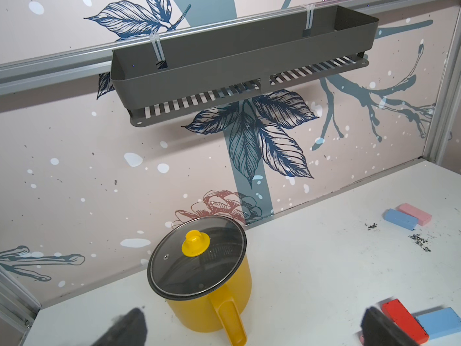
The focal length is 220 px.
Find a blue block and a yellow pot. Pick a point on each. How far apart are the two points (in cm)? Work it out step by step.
Blue block: at (442, 322), depth ≈ 33.3 cm
Yellow pot: at (198, 272), depth ≈ 34.4 cm
Difference in the image plane ≈ 37.8 cm
Depth difference = 34.4 - 33.3 = 1.1 cm
Distance = √(difference in the image plane² + depth difference²) = √(37.8² + 1.1²) = 37.8 cm
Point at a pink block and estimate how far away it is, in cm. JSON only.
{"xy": [407, 209], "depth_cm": 52.9}
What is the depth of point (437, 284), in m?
0.393
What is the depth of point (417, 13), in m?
0.522
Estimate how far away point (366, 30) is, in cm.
33.7
